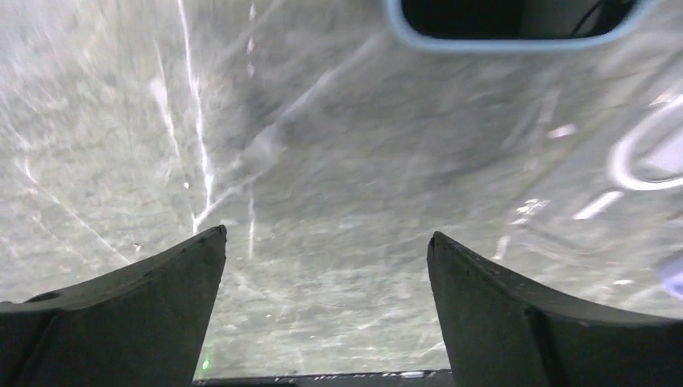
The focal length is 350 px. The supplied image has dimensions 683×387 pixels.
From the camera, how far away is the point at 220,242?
14.3 centimetres

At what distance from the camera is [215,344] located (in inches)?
11.04

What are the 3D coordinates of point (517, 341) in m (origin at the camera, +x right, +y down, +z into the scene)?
(0.038, 0.031, 0.074)

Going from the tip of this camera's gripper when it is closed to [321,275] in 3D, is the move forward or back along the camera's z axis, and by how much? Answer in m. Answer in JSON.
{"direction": "forward", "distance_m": 0.062}

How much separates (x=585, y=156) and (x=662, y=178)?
44 millimetres

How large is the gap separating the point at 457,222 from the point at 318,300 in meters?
0.108

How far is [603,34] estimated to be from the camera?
115 millimetres

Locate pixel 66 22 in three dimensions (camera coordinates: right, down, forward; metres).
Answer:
(-0.089, -0.057, 0.112)

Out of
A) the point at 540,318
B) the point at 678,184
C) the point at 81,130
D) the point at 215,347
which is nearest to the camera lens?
the point at 540,318

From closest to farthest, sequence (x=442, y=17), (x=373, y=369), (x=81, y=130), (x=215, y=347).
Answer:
1. (x=442, y=17)
2. (x=81, y=130)
3. (x=215, y=347)
4. (x=373, y=369)

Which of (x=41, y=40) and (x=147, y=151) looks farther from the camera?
(x=147, y=151)

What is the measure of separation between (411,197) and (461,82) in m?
0.059

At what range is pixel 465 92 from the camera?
130 millimetres

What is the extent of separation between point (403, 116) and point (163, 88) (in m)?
0.091

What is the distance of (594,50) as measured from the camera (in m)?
0.119

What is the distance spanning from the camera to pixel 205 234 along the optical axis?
131mm

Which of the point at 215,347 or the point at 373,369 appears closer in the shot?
the point at 215,347

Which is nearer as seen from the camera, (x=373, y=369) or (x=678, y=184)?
(x=678, y=184)

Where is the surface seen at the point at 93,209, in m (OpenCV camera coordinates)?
(-0.123, 0.007, 0.172)

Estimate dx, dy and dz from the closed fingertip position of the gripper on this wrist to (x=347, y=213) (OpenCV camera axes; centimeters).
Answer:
(1.0, -0.9, 2.5)

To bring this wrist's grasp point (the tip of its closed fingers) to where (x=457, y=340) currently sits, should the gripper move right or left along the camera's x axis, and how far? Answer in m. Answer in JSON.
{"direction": "right", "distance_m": 0.044}

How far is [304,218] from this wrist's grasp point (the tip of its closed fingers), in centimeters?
3.1

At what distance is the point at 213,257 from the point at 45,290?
6.77 inches

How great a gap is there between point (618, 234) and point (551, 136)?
3.47 inches

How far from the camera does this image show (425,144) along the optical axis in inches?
5.73

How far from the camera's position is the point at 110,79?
0.411 ft

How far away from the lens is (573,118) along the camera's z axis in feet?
0.449
